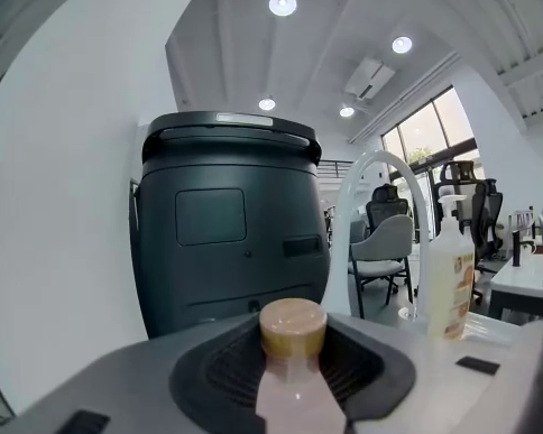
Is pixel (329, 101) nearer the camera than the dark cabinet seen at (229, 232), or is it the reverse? the dark cabinet seen at (229, 232)
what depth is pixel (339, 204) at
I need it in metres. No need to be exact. 0.14 metres
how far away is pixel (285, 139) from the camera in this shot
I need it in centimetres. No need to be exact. 46 centimetres
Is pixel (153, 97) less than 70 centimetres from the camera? no
